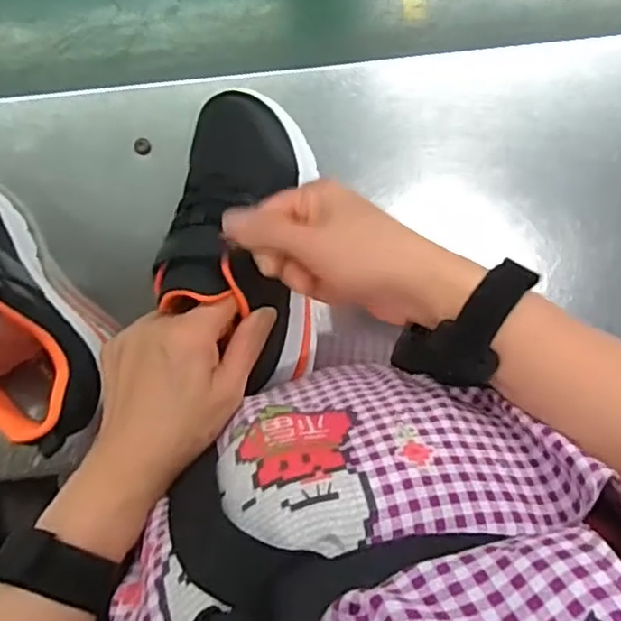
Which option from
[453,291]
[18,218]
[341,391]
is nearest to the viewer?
[453,291]

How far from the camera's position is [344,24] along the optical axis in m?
0.506

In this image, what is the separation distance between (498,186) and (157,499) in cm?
33.1

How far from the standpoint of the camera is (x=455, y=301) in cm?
31.6

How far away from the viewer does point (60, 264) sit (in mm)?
495

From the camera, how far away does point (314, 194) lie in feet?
1.149

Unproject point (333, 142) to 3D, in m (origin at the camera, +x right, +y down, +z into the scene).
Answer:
(0.018, -0.131, 0.486)

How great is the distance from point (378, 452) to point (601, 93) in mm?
364

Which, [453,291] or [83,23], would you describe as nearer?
[453,291]

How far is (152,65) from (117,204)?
11.8 cm

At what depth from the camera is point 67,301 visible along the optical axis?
474 mm

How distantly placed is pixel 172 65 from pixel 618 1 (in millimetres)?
385

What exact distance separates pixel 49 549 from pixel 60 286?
0.208 metres

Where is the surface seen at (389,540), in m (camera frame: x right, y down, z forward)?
(0.034, 0.091, 0.280)

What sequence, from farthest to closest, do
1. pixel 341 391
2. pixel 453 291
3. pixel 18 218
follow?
pixel 18 218 → pixel 341 391 → pixel 453 291

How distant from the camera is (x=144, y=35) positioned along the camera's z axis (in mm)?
502

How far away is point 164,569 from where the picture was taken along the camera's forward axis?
1.031ft

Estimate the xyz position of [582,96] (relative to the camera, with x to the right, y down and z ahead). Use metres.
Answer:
(0.222, -0.174, 0.484)

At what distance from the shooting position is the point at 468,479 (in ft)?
0.978

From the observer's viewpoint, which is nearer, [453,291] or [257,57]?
[453,291]

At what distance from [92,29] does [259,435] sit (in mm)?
355

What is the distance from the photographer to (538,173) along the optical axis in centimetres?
49.9
